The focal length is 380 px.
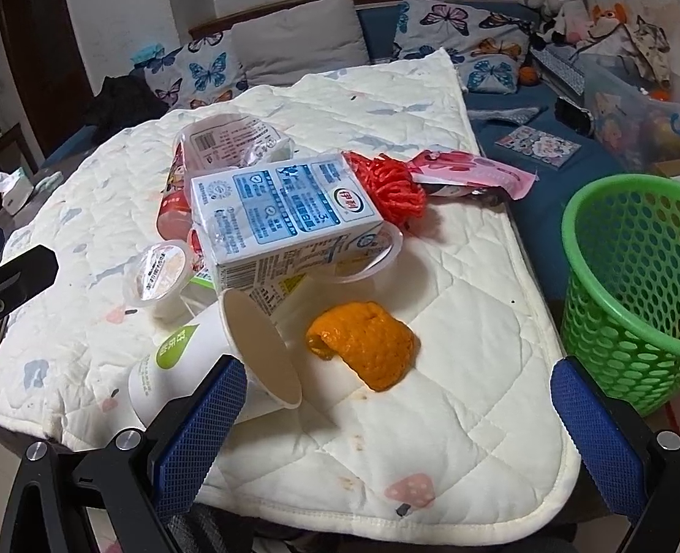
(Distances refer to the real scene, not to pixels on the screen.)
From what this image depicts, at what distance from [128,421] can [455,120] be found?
18.56 inches

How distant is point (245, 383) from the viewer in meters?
0.116

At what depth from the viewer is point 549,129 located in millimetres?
980

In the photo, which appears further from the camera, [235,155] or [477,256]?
[235,155]

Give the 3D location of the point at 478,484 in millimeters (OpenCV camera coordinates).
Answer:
(67, 110, 167)

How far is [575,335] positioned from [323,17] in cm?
160.6

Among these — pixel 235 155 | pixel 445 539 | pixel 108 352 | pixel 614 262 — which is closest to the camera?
pixel 445 539

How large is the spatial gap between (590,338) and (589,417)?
1.000 feet

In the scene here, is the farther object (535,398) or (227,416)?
(535,398)

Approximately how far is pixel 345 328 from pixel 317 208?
71 mm

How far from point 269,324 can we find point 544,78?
165.2cm

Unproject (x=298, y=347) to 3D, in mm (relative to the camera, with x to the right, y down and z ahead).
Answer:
(-28, 46, 244)

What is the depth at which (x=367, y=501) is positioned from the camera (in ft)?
0.567

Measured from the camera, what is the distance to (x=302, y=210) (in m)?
0.218

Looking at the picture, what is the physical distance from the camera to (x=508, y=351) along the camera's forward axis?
21.1 centimetres

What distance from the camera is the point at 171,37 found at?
1665 millimetres

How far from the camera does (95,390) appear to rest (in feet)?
0.826

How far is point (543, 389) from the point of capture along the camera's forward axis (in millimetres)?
189

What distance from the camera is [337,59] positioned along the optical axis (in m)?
1.458

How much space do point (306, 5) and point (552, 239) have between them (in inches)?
57.69

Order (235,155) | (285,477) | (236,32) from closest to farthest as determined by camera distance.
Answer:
1. (285,477)
2. (235,155)
3. (236,32)

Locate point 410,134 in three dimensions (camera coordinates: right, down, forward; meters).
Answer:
(0.081, -0.169, 0.424)
